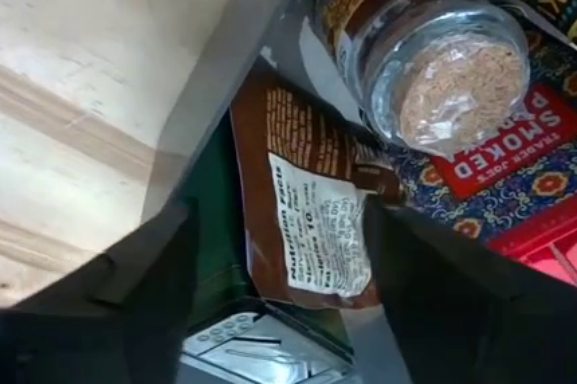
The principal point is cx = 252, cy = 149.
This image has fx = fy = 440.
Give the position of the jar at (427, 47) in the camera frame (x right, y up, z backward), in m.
0.037, 0.020, -0.091
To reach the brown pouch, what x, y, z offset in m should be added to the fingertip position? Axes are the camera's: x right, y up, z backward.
0.011, 0.010, -0.037
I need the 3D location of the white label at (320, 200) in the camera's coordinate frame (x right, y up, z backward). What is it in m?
0.023, -0.018, -0.142
